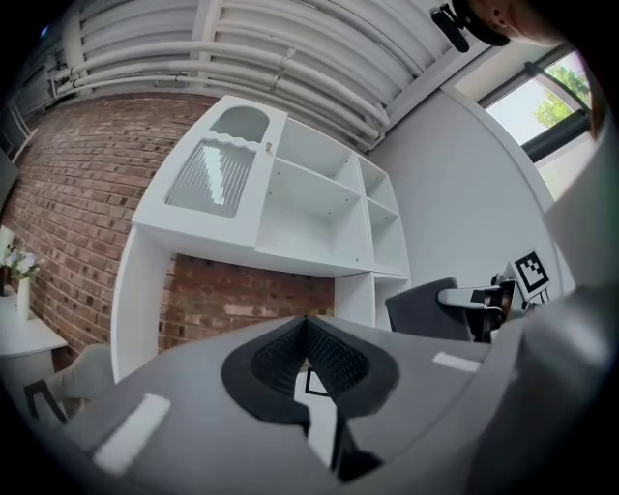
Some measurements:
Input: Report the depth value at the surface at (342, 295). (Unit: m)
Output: 0.610 meters.
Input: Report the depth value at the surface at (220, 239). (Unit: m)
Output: 0.286 meters.
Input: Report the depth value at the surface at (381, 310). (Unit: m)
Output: 0.693 meters.
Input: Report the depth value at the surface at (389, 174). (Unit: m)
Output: 1.225 meters.
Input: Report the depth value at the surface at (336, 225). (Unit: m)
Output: 0.732 meters.
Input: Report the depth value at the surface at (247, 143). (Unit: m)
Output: 0.386 meters.
